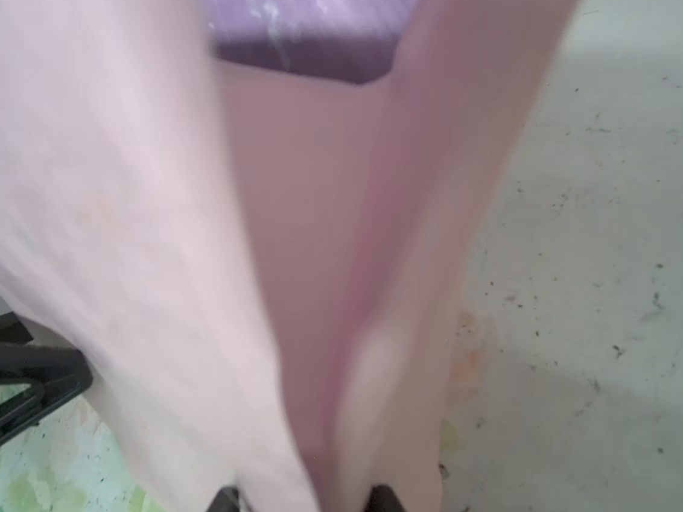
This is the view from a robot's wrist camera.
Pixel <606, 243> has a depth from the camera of 0.20 metres.
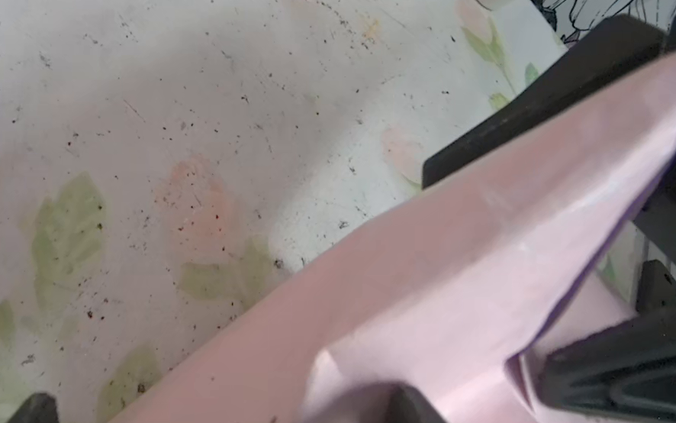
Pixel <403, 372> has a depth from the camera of 0.11 metres.
